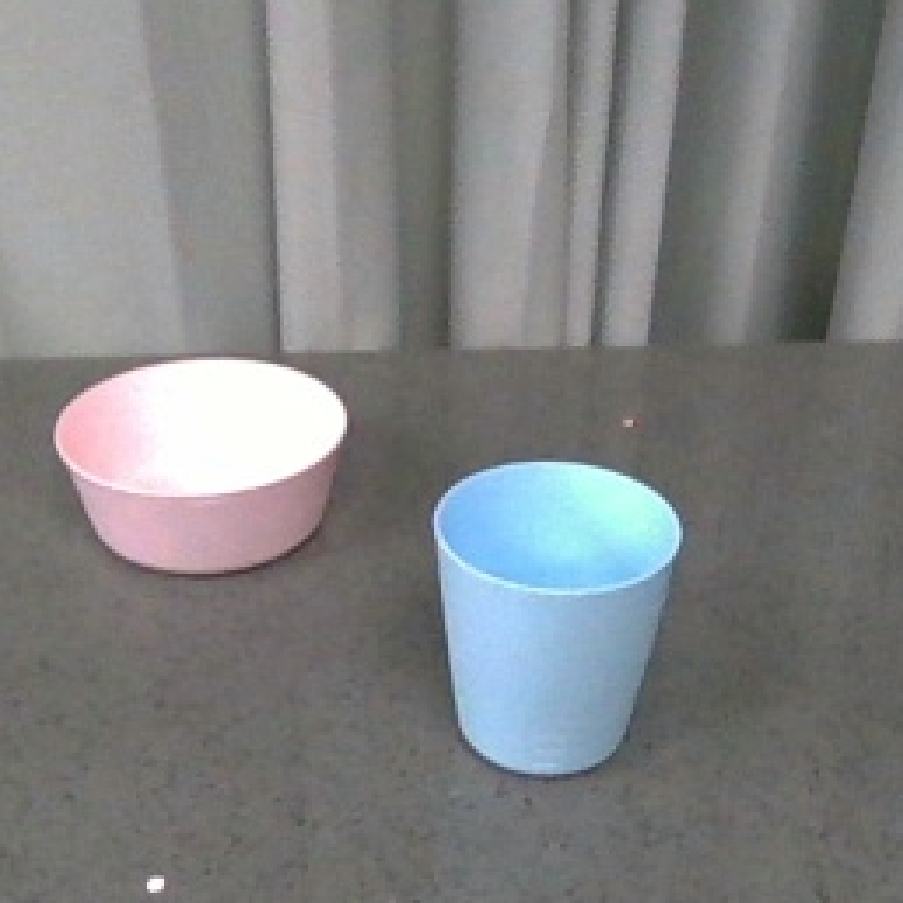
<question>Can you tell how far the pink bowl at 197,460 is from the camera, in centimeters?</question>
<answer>~63.0 cm</answer>
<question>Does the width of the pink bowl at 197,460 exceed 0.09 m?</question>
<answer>yes</answer>
